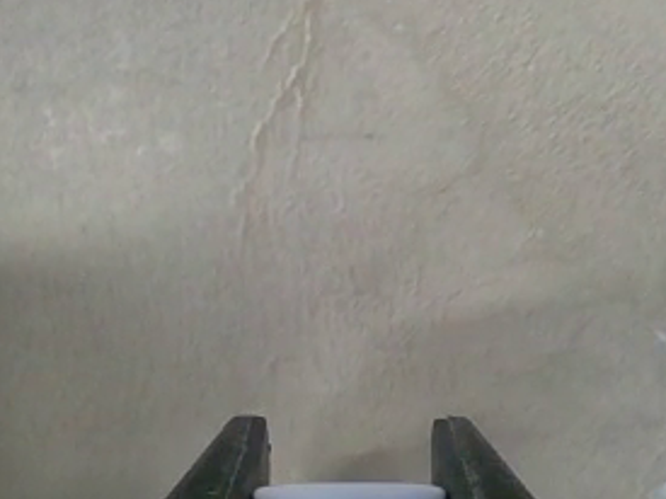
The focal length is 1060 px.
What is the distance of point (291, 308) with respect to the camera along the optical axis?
7.27 inches

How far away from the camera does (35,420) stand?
0.20 m

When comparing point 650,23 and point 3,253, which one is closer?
point 650,23

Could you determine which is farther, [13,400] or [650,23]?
[13,400]

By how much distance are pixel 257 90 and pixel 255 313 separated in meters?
0.04

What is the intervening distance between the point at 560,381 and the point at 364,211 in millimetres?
45

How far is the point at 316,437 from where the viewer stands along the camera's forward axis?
188 mm

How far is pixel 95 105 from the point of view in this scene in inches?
7.24

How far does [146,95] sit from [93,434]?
6.3 cm

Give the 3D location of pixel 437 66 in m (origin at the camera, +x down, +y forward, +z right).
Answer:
(-0.030, 0.174, 0.017)

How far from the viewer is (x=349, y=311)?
183mm

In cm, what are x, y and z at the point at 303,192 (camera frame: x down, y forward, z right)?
(-0.9, 18.1, -0.5)

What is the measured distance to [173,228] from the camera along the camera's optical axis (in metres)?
0.18

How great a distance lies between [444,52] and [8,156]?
0.08m

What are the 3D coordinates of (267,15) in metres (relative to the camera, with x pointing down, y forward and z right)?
(-0.038, 0.177, -0.011)

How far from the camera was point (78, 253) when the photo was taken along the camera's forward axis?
0.19 meters

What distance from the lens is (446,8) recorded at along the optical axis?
173 millimetres

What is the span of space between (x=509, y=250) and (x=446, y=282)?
1.2 cm

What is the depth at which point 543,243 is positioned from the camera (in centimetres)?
17.6

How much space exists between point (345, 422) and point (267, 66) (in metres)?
0.06
